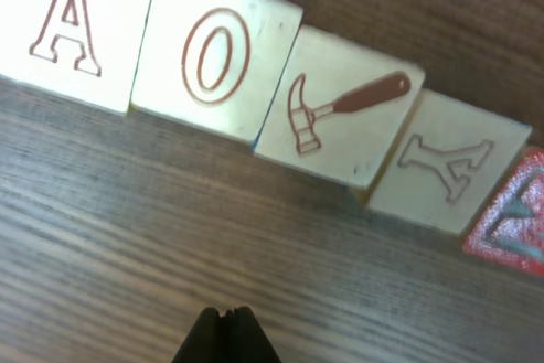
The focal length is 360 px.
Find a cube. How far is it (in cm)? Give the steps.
Pixel: (217, 43)
Edge pixels: (145, 35), (279, 76)
Size in pixels = sqrt((279 - 145)^2 + (76 - 35)^2) = 140 px
Actual size: about 3.0 cm
Distance from the camera = focal length * actual size / size in pixels = 360 * 3.0 / 140 = 7.7 cm
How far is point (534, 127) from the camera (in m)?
0.112
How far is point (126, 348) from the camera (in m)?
0.154
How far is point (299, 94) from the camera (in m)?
0.080
